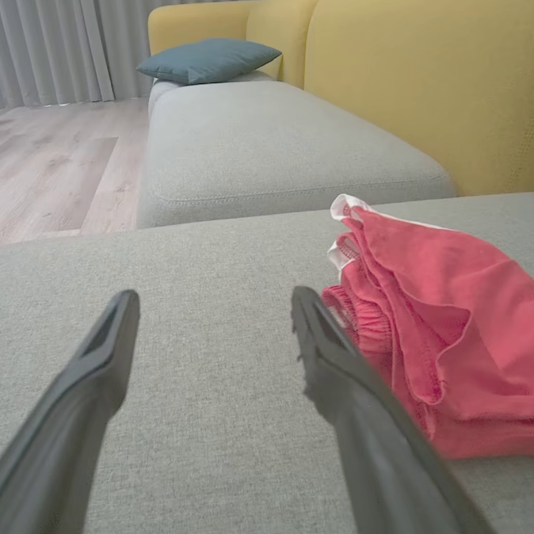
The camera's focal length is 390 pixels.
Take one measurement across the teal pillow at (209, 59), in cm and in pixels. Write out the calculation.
Physical span ~ 63.3 cm
Endpoints: (138, 65), (278, 55)
Span in pixels = sqrt((278 - 138)**2 + (65 - 55)**2) = 140 px
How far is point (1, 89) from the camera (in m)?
3.363
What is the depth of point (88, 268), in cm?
38.7
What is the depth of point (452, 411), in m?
0.180
